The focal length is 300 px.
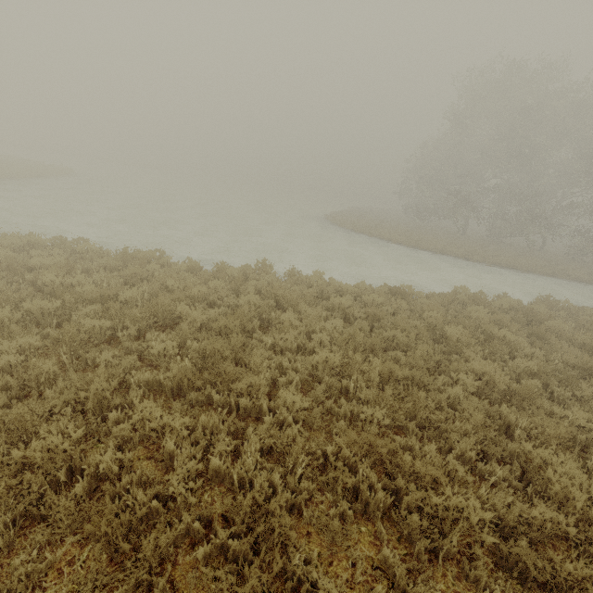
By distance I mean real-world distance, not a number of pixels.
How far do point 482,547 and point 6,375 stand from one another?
724 cm

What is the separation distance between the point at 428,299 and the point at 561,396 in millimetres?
5574

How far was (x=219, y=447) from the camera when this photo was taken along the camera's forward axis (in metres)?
3.88

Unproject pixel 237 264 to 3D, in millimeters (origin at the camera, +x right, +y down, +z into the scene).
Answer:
(-2570, -1397, 12953)

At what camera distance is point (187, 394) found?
16.0 ft

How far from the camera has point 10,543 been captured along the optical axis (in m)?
2.86

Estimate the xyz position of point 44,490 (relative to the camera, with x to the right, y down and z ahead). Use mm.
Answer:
(-2757, 2128, 3250)

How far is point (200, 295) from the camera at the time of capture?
806cm

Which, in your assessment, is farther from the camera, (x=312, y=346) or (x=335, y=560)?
(x=312, y=346)

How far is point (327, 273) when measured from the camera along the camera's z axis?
1387 centimetres

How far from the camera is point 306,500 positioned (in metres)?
3.72

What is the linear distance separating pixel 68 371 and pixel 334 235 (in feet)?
67.2

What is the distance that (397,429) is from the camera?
16.9 feet

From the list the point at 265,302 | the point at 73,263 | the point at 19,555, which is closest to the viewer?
the point at 19,555

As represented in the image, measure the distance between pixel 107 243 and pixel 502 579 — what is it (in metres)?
15.3

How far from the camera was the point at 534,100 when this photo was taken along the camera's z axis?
89.6ft

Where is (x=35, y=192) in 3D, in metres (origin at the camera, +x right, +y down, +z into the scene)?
(-17.94, -7.17, 20.39)

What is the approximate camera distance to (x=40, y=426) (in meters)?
3.71

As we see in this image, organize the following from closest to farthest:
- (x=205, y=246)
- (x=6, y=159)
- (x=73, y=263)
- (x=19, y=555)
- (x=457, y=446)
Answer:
1. (x=19, y=555)
2. (x=457, y=446)
3. (x=73, y=263)
4. (x=205, y=246)
5. (x=6, y=159)

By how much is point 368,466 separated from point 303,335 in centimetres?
366

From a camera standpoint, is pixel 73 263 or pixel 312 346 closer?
pixel 312 346

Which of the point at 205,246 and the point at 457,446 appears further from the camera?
the point at 205,246
